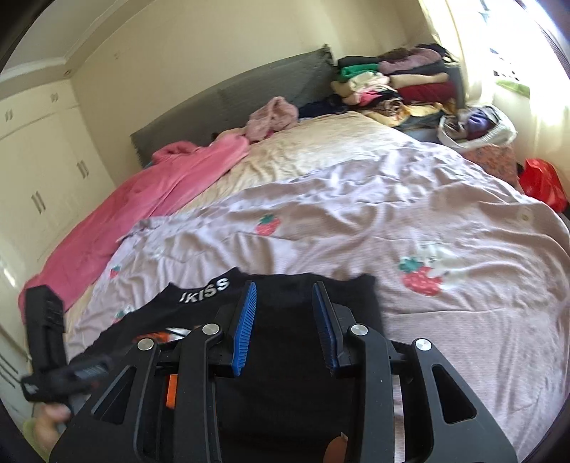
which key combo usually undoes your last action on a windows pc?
ctrl + z

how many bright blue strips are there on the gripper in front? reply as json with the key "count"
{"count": 2}

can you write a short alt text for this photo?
a robot gripper hovers over a bed with a black garment laid out on it.

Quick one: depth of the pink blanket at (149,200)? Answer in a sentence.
The pink blanket at (149,200) has a depth from the camera of 807 millimetres.

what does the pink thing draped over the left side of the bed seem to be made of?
soft fabric

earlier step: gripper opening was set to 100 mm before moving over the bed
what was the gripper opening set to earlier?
100 mm

